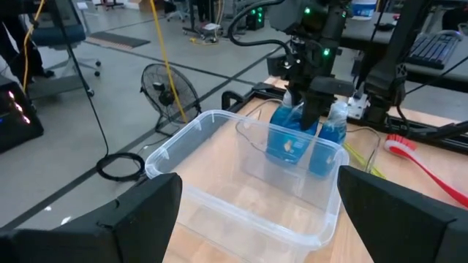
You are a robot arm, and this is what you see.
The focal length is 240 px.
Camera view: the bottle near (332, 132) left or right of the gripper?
From what I can see, right.
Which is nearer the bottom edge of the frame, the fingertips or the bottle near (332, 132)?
The fingertips are closer to the bottom edge than the bottle near (332, 132).
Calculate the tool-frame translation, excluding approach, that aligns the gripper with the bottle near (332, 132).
Go 16.9 cm to the right and 9.3 cm down.
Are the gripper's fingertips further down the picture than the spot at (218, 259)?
No.
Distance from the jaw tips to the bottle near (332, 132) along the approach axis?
Roughly 32.0 cm.
